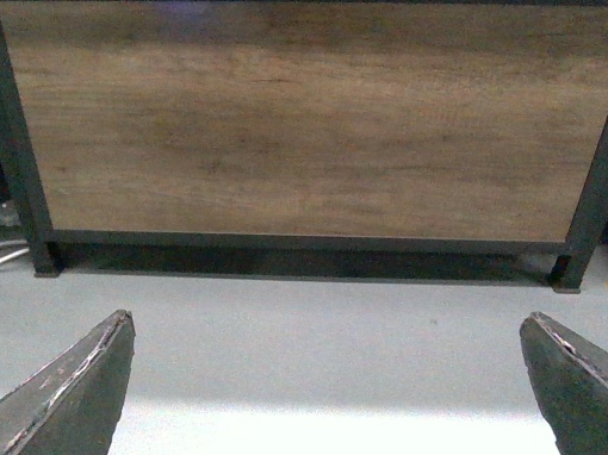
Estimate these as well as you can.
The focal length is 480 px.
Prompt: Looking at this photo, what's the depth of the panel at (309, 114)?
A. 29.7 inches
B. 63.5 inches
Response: A.

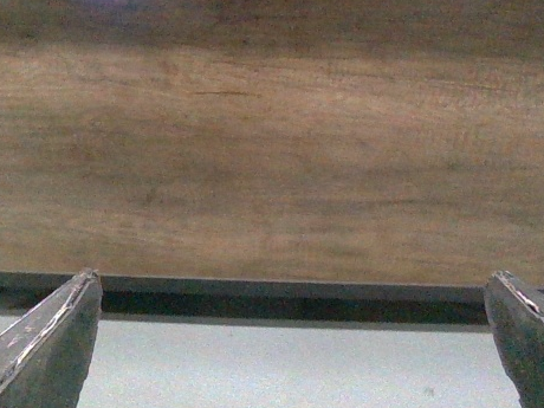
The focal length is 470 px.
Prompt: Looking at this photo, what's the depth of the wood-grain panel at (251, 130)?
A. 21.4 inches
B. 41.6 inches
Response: A.

